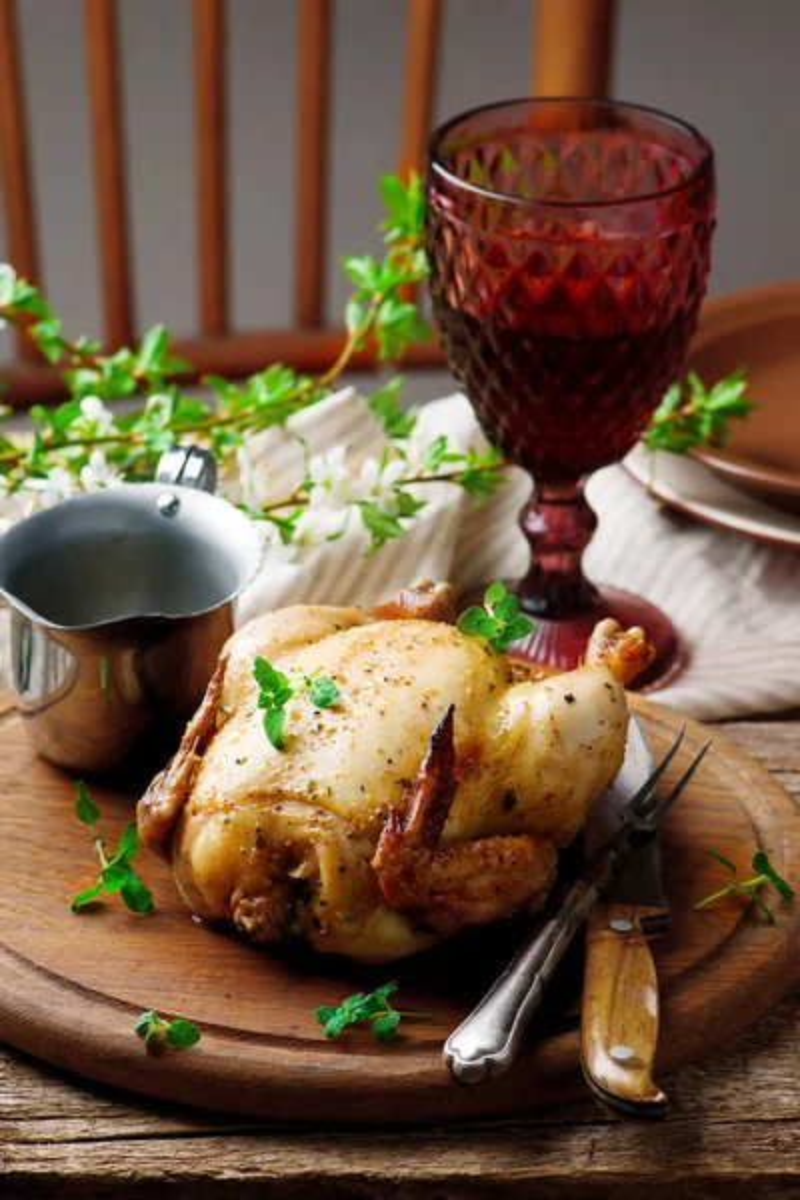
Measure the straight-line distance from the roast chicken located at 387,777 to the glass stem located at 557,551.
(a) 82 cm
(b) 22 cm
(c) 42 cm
b
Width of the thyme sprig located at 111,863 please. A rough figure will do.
2 cm
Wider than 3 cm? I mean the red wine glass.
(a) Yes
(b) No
a
